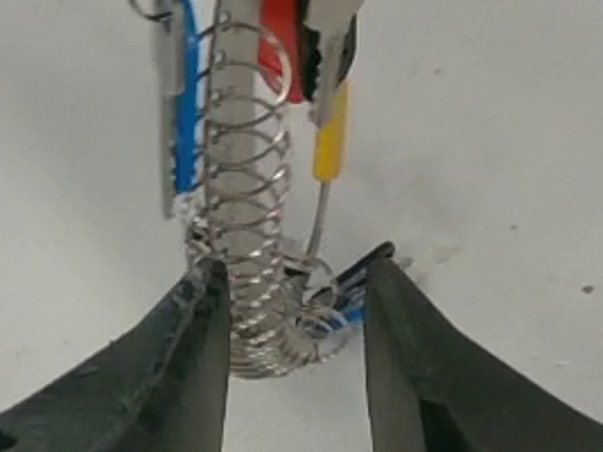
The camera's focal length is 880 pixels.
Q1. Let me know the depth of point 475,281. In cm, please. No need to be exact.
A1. Roughly 33 centimetres.

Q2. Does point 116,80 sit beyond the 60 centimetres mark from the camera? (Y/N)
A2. N.

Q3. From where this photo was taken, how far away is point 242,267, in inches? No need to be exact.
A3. Roughly 8 inches.

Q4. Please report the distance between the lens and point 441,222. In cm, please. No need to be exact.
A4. Roughly 34 centimetres.

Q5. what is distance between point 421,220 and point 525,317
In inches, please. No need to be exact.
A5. Roughly 2 inches.

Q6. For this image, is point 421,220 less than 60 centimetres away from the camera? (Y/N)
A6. Y.

